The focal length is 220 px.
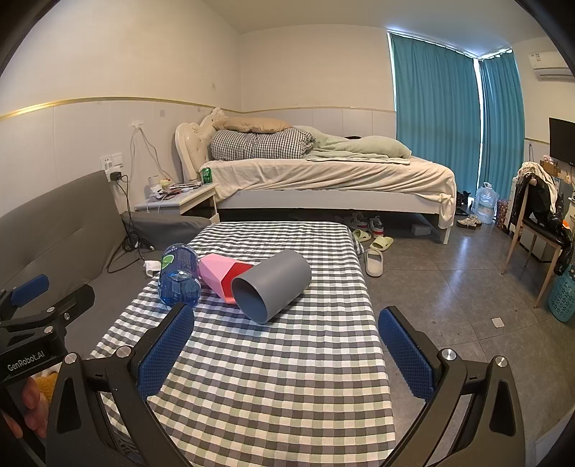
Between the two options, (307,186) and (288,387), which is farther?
(307,186)

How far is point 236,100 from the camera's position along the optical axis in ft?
8.035

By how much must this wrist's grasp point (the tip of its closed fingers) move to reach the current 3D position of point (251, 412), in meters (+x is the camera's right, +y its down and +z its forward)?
(-0.036, 0.130, 0.038)

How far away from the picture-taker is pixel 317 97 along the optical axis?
243.0 centimetres

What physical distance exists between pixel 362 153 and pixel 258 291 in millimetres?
1846

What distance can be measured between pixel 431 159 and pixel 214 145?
2767 millimetres

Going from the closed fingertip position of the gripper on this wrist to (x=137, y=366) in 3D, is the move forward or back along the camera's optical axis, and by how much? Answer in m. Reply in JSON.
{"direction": "back", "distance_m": 0.074}

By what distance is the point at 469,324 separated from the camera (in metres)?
0.749

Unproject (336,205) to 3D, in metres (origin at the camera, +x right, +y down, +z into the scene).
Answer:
(0.336, -0.244, 1.475)

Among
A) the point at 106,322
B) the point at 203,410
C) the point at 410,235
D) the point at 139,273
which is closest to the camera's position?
the point at 203,410

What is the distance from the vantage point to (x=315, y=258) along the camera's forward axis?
1.423ft

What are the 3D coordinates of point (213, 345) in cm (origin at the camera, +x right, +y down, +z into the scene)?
(-9.3, 13.2, 24.7)

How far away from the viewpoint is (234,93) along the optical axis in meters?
2.343

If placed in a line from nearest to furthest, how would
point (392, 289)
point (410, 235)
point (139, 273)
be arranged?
point (139, 273) < point (392, 289) < point (410, 235)

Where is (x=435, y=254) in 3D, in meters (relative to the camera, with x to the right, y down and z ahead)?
(1.080, 0.098, 1.353)

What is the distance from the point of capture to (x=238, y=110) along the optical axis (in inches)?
99.00

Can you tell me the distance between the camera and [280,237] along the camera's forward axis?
0.528 metres

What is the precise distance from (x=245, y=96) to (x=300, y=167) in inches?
77.21

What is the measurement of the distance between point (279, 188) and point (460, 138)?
289.4 cm

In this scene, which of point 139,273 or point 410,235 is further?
point 410,235

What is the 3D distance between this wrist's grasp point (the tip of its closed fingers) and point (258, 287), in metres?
0.132

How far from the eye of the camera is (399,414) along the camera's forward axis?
1.519 ft

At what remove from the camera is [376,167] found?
1.353 meters

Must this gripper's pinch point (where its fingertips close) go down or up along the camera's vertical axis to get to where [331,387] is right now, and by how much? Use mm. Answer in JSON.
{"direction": "down", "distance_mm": 115}

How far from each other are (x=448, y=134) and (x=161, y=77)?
343.5cm

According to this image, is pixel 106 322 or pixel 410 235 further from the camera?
pixel 410 235

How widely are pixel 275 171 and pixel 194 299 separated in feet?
4.347
